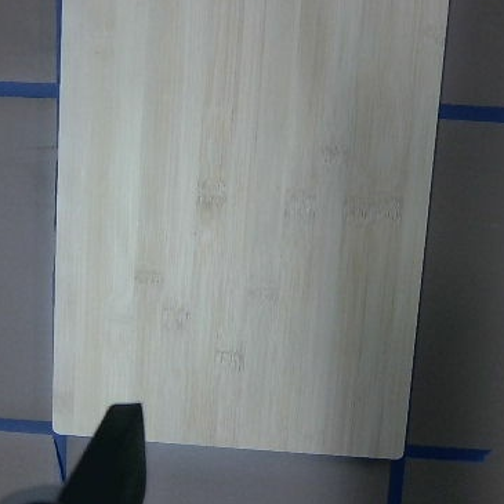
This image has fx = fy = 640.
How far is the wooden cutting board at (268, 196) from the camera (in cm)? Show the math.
Real span ~ 24.2 cm
Opposite edges: (58, 182), (427, 208)
Span in pixels = sqrt((427 - 58)**2 + (208 - 182)**2) = 370 px
Distance from the camera = focal length * real span / span in pixels = 640 * 24.2 / 370 = 41.9 cm
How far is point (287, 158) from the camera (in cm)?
41.4
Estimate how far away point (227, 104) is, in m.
0.41
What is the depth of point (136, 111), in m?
0.41
